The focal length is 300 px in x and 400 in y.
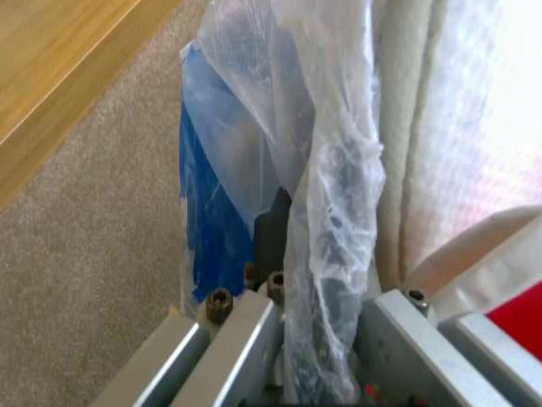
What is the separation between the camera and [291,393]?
90 millimetres

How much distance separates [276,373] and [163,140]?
43.6 centimetres

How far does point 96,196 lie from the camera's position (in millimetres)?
412

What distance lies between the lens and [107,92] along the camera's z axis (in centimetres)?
45.8

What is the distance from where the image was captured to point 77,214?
0.396 m

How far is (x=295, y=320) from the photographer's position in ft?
0.302

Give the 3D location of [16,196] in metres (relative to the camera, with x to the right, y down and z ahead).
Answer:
(-0.322, -0.007, 0.370)

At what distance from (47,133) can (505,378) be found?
0.463 meters

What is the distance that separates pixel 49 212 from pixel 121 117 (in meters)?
0.144

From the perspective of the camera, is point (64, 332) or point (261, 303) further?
point (64, 332)

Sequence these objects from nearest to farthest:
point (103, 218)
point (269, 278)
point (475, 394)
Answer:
1. point (475, 394)
2. point (269, 278)
3. point (103, 218)

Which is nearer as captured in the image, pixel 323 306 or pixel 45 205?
pixel 323 306

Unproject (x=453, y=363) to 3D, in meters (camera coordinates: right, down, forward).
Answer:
(0.043, 0.029, 0.071)

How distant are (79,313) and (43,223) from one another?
99 millimetres

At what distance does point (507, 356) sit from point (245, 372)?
0.065 m

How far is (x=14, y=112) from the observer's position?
32.5 centimetres

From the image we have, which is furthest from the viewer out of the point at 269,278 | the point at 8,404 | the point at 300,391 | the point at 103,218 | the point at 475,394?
the point at 103,218

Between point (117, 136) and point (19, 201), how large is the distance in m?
0.138

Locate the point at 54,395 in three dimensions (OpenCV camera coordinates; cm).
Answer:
(-25.0, 16.7, 33.5)

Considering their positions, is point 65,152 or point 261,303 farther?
point 65,152

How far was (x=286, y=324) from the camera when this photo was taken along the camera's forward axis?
0.094 m

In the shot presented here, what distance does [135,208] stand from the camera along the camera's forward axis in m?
0.431

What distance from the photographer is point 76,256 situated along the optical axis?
0.383m
